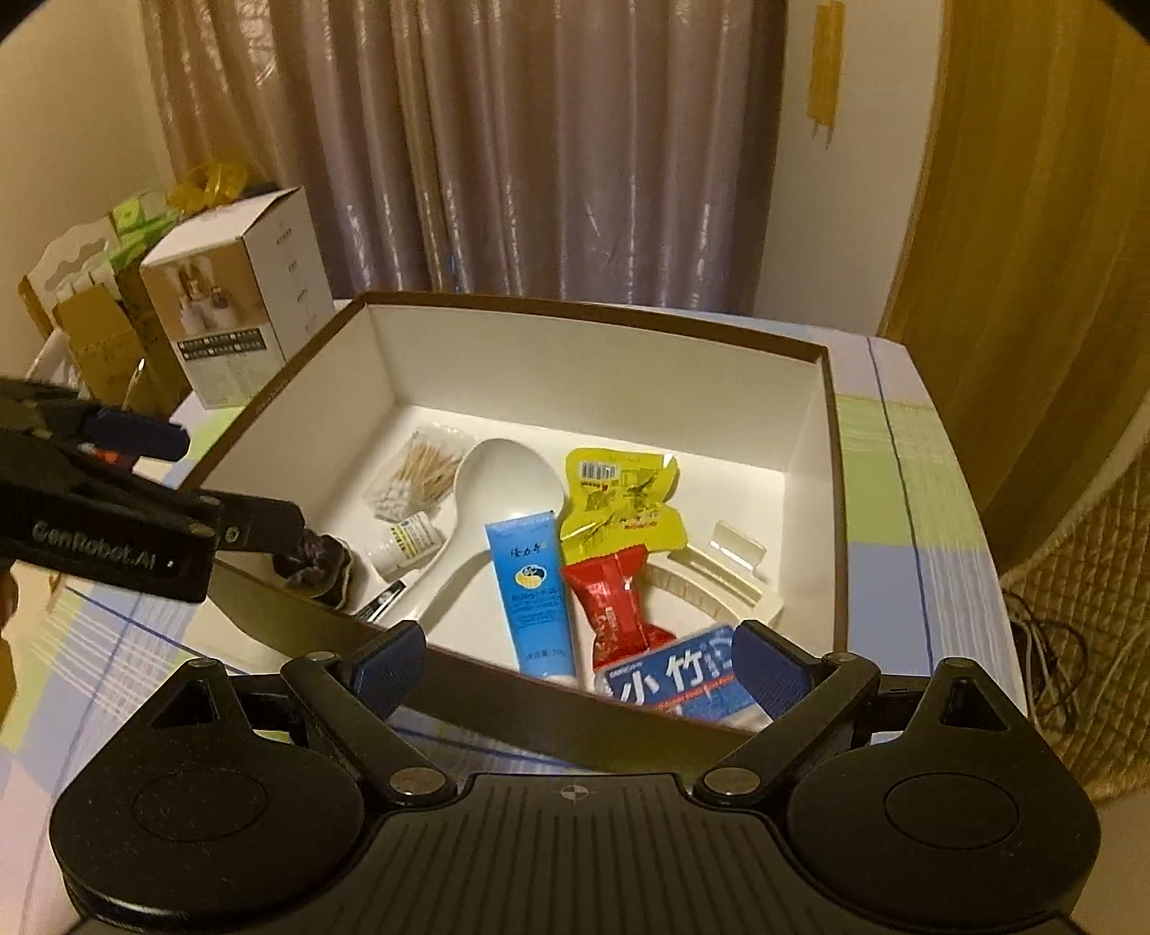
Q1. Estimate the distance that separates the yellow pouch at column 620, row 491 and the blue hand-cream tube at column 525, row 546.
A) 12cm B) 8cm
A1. B

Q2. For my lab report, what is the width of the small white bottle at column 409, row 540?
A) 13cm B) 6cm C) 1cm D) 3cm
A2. D

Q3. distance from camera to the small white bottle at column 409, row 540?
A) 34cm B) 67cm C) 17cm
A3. A

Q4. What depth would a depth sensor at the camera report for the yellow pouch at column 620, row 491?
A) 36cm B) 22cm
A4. A

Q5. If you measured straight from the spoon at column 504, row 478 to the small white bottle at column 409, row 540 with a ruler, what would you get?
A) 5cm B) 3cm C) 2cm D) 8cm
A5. D

